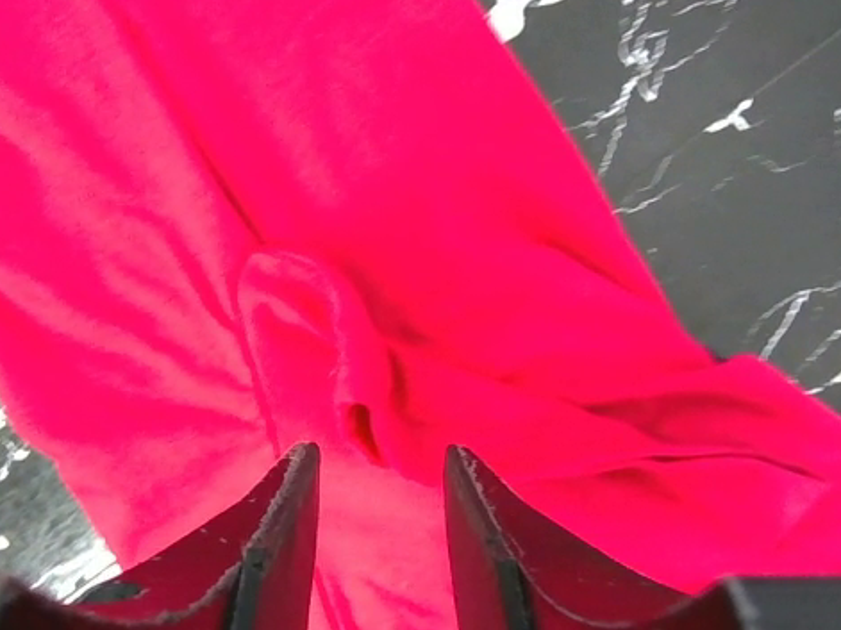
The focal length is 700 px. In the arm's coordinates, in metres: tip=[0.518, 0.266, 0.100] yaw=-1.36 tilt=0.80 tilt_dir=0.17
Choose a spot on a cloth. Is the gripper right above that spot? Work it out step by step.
Cloth: at (234, 197)
Spot straight below the gripper: (373, 418)
Gap right in the image ≈ -0.043 m
Gap up in the image ≈ 0.068 m
Image right, in the arm's axes = (cos(yaw), sin(yaw)) = (cos(-1.36), sin(-1.36)) = (0.209, -0.978)
Image up, in the arm's axes = (-sin(yaw), cos(yaw)) = (0.978, 0.209)
Move = gap right × image right + gap up × image up = -0.043 × (0.209, -0.978) + 0.068 × (0.978, 0.209) = (0.058, 0.056) m
Goal = tip + move = (0.518, 0.266) + (0.058, 0.056) = (0.576, 0.322) m
Length of the move = √(0.058² + 0.056²) = 0.081 m
Lined up (within 0.02 m)? 0.081 ≥ 0.02, so no
